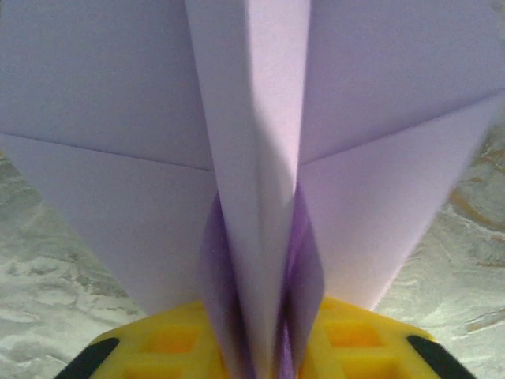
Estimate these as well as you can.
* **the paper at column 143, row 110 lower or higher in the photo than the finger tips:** higher
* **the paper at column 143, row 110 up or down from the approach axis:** up
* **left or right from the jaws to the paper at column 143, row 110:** left
